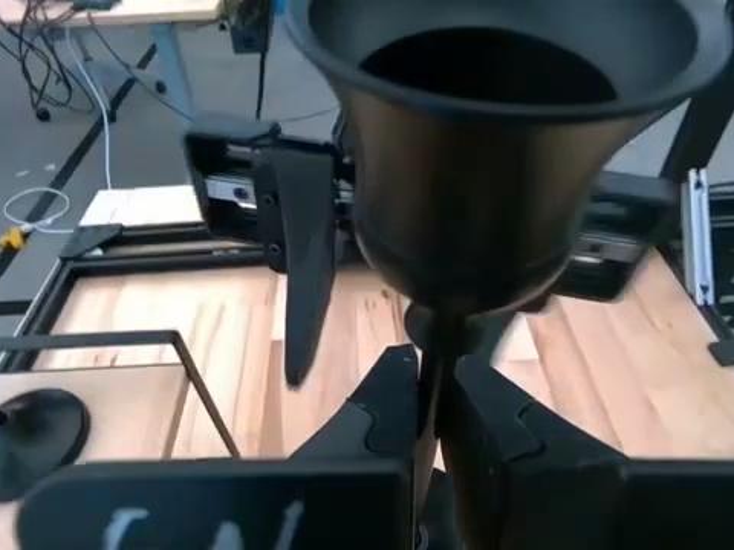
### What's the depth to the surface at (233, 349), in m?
0.519 meters.

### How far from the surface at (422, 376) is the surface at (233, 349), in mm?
It comes to 455 millimeters.

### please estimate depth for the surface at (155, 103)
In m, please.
2.761 meters or so.

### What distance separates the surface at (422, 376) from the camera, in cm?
Somewhere near 9.3 centimeters.

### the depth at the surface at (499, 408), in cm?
Depth: 7.2 centimeters.

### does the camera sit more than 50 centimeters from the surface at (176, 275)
yes

